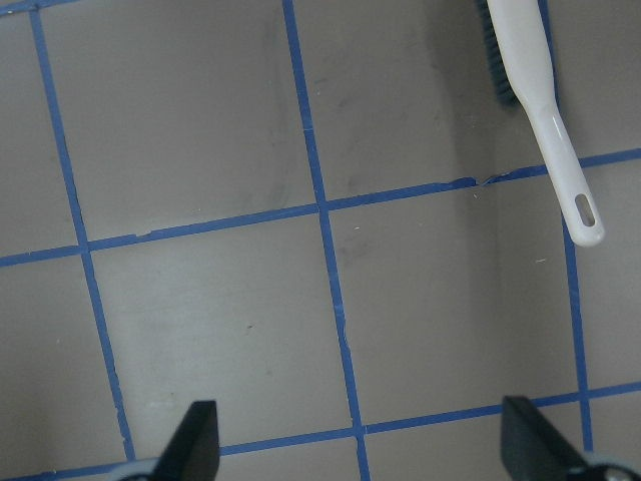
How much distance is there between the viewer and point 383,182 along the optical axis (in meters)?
0.460

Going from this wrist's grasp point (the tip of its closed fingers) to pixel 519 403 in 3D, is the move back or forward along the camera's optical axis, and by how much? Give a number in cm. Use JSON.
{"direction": "back", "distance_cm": 2.0}

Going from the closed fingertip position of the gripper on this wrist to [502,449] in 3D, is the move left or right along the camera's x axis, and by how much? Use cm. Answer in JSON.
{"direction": "right", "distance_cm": 4.5}

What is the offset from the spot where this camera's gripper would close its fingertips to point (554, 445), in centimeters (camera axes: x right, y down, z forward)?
(4.6, -0.8, -4.5)

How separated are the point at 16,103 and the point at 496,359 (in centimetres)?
54.8

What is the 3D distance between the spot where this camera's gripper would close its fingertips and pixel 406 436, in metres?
0.373

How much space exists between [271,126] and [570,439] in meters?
0.451

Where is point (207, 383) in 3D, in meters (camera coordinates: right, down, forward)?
(-0.125, 0.154, 0.488)

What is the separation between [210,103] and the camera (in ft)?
1.484

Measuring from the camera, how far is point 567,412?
1.595 ft

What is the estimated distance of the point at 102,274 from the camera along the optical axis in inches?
18.71

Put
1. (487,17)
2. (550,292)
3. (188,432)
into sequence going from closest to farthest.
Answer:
(188,432) < (487,17) < (550,292)

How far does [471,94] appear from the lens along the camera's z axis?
0.448m

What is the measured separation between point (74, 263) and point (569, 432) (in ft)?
1.795

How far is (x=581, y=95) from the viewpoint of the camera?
0.447 metres

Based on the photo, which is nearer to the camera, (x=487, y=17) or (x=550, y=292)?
(x=487, y=17)

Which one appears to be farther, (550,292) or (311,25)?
(550,292)

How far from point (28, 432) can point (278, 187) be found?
381 millimetres

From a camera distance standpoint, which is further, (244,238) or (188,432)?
(244,238)

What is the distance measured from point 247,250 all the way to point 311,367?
0.140m

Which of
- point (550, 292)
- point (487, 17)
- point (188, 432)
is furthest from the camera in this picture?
point (550, 292)

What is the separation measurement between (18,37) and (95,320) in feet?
0.947

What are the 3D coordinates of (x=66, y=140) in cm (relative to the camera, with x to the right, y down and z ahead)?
(-25.8, -9.6, 45.8)

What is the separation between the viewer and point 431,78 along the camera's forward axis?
44.7 centimetres

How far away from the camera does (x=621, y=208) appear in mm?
460

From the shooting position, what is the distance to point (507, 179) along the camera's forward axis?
1.502 ft

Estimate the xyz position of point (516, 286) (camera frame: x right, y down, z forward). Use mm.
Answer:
(193, 50, 471)
